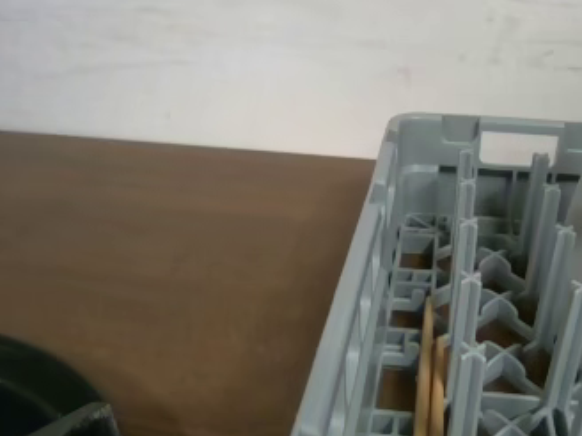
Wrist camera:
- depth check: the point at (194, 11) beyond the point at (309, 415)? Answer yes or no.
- yes
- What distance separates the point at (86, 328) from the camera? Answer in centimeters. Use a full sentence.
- The estimated depth of the point at (86, 328) from the camera is 41.1 centimeters.
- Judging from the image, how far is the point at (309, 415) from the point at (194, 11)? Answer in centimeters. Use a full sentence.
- The distance separating the point at (309, 415) and the point at (194, 11) is roughly 52.5 centimeters.
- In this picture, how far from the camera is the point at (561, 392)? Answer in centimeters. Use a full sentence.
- The z-distance from the camera to the point at (561, 392) is 28.0 centimeters.
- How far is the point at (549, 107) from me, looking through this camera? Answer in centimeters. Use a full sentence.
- From the look of it, the point at (549, 107) is 55.5 centimeters from the camera.
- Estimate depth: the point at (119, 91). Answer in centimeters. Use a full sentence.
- The distance from the camera to the point at (119, 91) is 69.1 centimeters.
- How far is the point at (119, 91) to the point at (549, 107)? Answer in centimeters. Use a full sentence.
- Taking depth into account, the point at (119, 91) and the point at (549, 107) are 47.2 centimeters apart.
